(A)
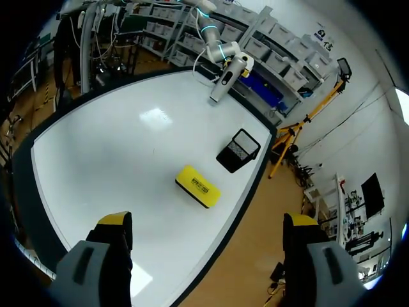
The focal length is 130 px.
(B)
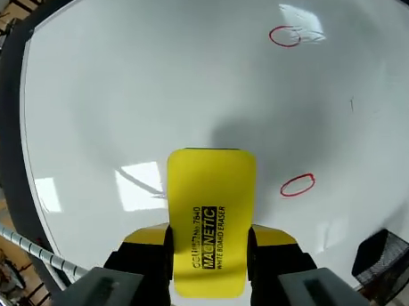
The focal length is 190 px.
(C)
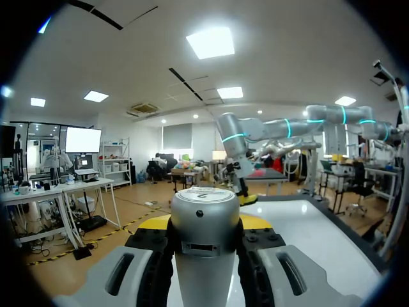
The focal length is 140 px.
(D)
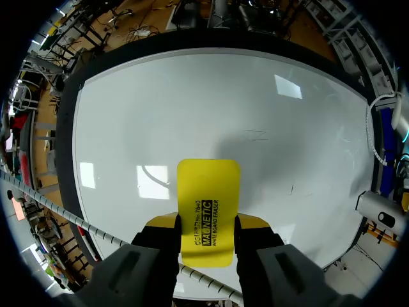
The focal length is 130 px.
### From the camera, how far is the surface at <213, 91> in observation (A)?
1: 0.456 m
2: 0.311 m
1

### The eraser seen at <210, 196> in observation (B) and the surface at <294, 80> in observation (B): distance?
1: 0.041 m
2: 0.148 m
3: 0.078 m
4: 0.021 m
2

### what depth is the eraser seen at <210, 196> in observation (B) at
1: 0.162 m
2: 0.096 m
2

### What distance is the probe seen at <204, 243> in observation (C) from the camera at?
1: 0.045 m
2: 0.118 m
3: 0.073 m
3

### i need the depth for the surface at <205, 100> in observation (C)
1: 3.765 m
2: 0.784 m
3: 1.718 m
1

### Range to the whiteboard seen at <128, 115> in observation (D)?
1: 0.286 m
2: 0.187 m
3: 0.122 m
2

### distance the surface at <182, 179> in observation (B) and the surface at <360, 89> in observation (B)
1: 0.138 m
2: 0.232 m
2

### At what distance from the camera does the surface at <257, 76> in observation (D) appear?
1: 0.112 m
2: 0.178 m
2

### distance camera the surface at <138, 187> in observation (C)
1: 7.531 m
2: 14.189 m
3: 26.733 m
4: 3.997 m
4

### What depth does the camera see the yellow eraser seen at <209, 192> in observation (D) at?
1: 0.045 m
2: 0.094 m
2

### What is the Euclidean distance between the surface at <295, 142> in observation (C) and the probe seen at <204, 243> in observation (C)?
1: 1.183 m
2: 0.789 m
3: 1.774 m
3

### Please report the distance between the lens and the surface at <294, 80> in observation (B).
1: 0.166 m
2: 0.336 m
1

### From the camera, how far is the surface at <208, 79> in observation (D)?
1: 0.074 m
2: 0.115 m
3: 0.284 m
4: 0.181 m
4

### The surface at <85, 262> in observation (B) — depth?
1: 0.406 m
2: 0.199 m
2

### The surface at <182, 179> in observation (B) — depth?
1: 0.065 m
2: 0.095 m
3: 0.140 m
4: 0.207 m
2

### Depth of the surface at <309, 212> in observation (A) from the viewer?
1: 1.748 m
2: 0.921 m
1

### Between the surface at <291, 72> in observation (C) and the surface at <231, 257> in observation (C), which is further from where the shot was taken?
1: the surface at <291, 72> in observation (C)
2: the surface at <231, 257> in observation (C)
1

